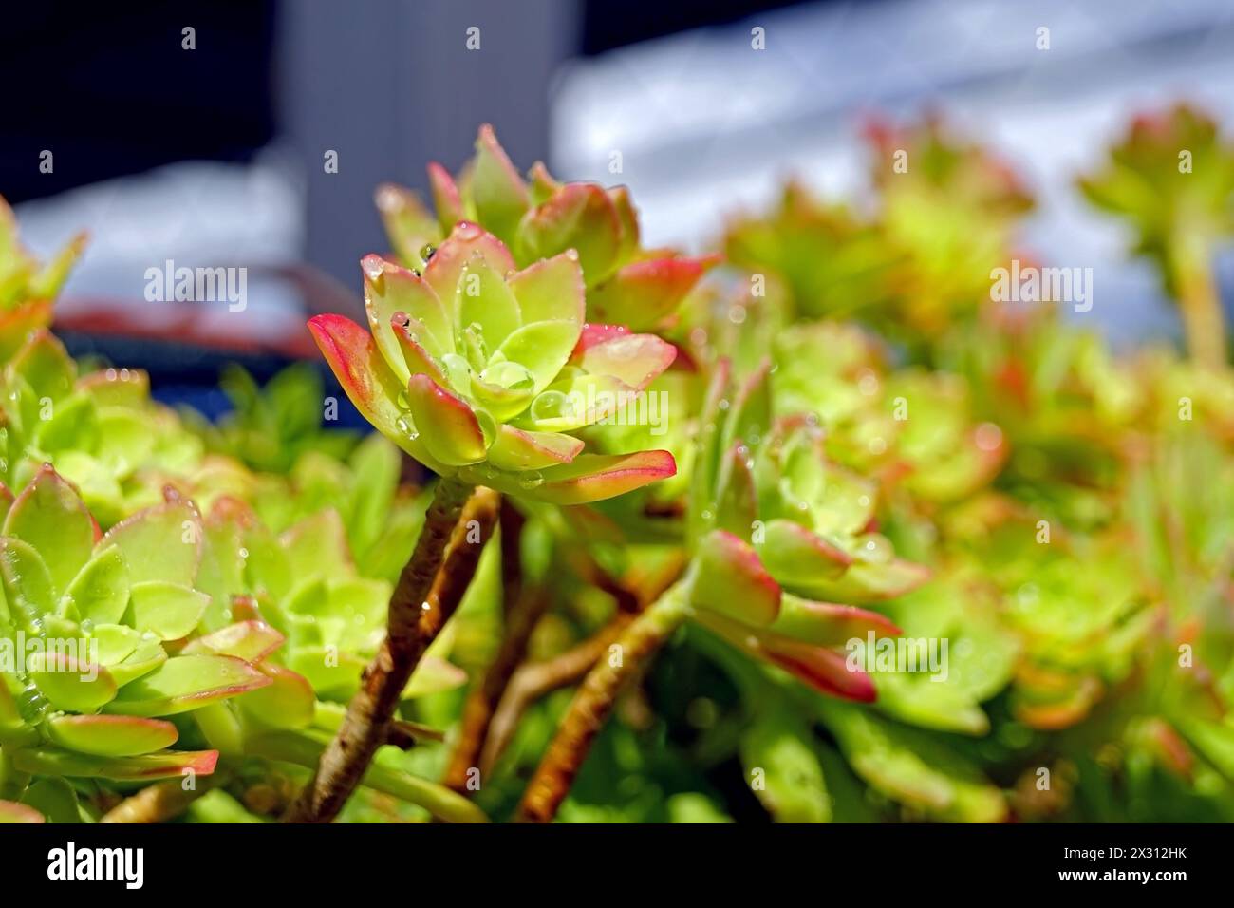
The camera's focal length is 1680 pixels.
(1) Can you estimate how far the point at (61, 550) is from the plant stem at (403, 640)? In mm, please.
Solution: approximately 62mm
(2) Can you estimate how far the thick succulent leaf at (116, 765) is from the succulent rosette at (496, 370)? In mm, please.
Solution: approximately 93mm
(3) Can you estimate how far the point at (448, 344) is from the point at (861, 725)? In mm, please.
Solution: approximately 163mm
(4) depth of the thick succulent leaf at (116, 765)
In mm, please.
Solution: approximately 283mm
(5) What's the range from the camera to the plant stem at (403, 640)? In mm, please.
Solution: approximately 289mm
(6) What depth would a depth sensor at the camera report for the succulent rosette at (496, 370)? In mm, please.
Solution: approximately 294mm
